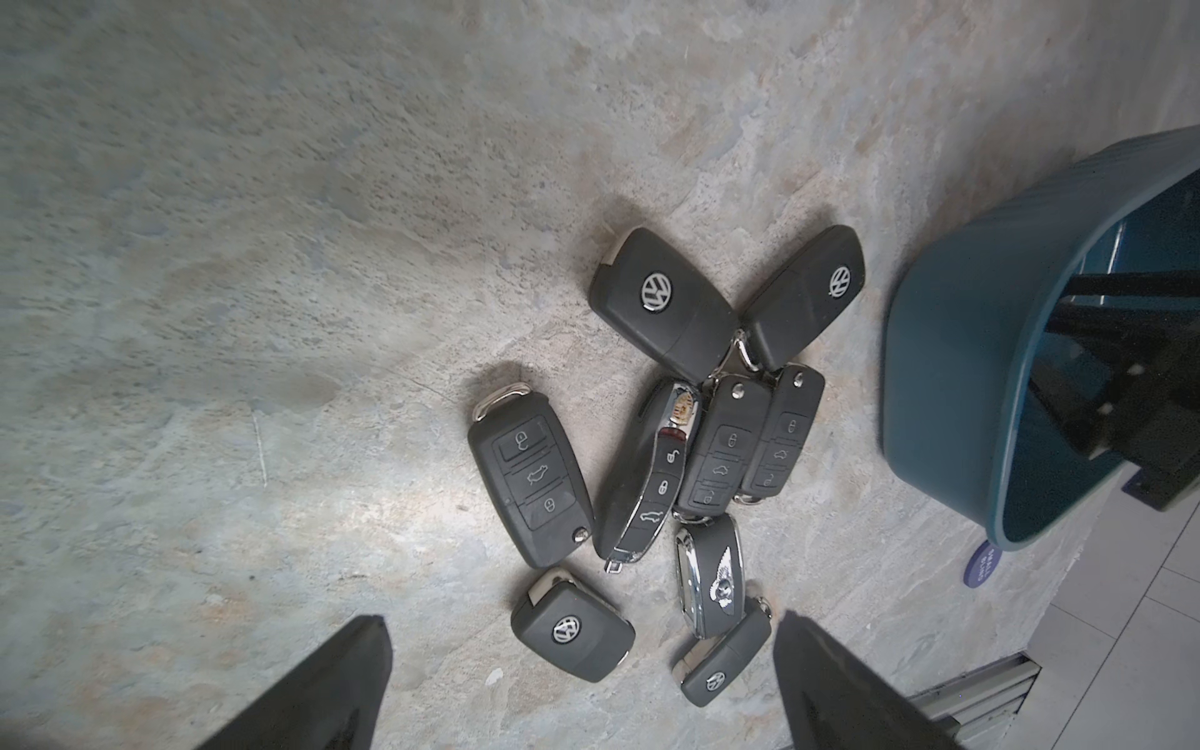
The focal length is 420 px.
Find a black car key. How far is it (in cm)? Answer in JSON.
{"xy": [522, 451], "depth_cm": 14.6}
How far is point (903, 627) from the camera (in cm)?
35.4
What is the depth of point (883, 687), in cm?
6.7
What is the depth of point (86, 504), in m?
0.114
